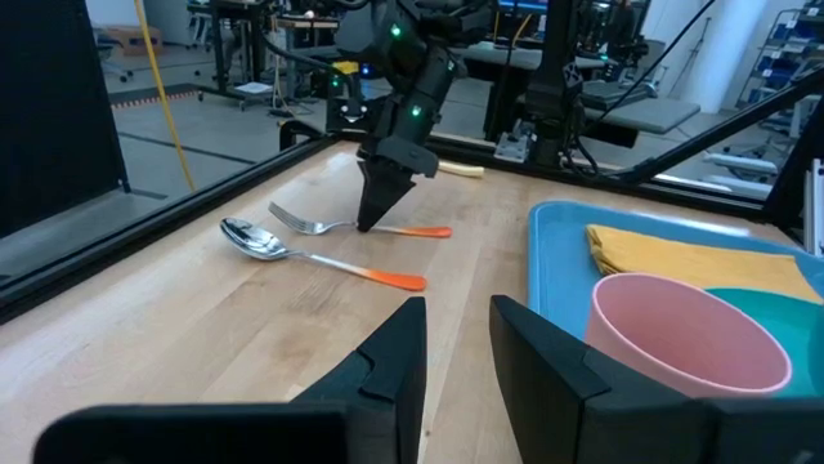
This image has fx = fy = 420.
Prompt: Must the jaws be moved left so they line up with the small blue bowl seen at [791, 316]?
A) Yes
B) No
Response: B) No

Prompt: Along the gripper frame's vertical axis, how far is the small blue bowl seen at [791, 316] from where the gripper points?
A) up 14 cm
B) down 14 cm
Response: B) down 14 cm

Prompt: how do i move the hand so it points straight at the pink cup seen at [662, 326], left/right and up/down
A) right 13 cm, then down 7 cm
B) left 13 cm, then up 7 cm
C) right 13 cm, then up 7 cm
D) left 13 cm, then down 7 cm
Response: A) right 13 cm, then down 7 cm

